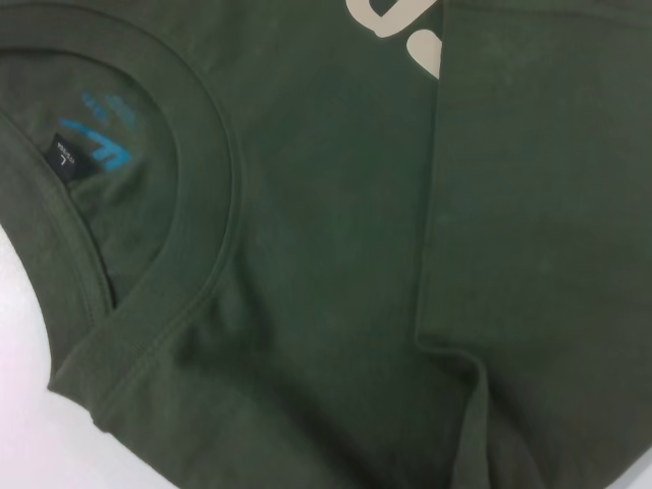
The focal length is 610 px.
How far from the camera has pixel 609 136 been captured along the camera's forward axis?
26.3 cm

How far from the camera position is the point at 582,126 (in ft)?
0.872

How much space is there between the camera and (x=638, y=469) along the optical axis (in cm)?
23.7

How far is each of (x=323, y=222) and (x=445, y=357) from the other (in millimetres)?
78

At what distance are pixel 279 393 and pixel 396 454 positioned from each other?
0.175 feet

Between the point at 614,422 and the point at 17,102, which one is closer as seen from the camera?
the point at 614,422

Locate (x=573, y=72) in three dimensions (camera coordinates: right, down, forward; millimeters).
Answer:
(105, -76, 271)

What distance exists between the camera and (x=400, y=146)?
0.907ft

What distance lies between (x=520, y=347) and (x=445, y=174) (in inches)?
3.08

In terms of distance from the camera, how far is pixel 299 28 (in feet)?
0.943

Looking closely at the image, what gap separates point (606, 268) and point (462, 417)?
0.277 feet

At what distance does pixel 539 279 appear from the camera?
9.97 inches

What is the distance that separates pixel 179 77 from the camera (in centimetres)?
29.0

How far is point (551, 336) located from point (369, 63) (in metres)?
0.143

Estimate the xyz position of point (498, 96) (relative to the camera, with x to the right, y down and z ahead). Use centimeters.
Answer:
(7.3, -6.6, 27.1)

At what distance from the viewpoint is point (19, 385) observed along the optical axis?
274mm

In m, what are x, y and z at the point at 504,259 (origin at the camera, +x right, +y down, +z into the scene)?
(0.071, 0.005, 0.255)

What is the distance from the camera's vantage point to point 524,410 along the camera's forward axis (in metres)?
0.242

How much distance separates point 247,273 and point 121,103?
10.3 cm
